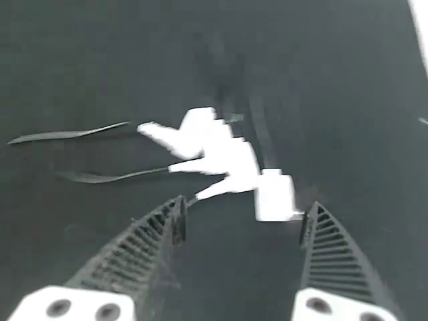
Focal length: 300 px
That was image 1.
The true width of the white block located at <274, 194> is 0.045 metres.
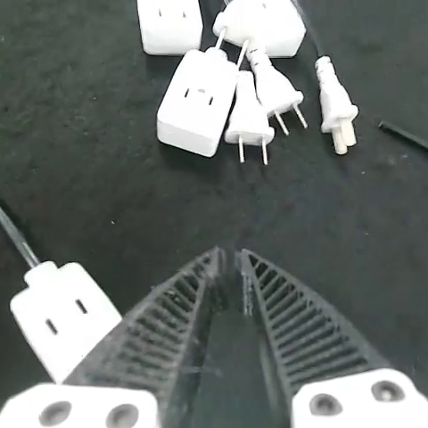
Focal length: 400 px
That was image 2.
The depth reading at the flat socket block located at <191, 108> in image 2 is 0.191 metres.
